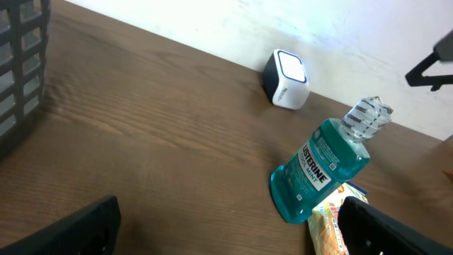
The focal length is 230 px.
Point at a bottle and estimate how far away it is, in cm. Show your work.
Pixel: (329, 159)
Opposite edges: (310, 137), (351, 178)
Apparent size = √((351 - 310)² + (178 - 137)²) = 58 px
Real size ≈ 6.2 cm
Distance from the camera = focal length × real size / apparent size = 230 × 6.2 / 58 = 24.6 cm
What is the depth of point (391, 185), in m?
0.481
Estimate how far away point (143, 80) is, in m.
0.397
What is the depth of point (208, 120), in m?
0.389
